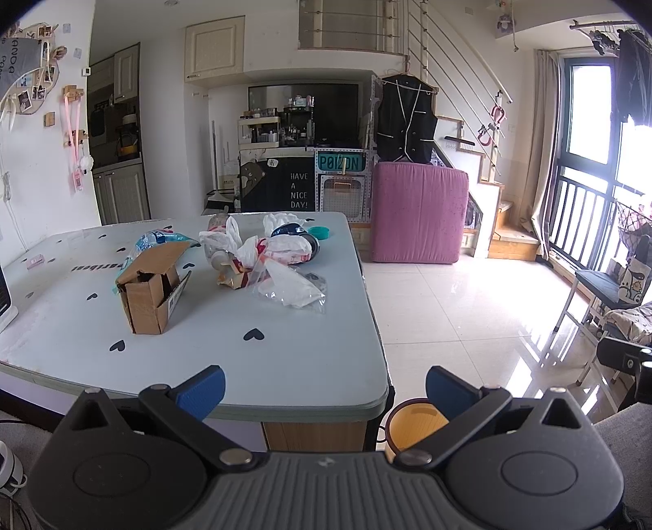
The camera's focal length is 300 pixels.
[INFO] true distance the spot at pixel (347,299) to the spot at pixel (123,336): 35 cm.
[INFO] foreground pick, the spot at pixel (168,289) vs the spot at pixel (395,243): The spot at pixel (168,289).
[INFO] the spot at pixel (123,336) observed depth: 38 cm.
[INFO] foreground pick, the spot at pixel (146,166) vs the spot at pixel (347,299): The spot at pixel (347,299).
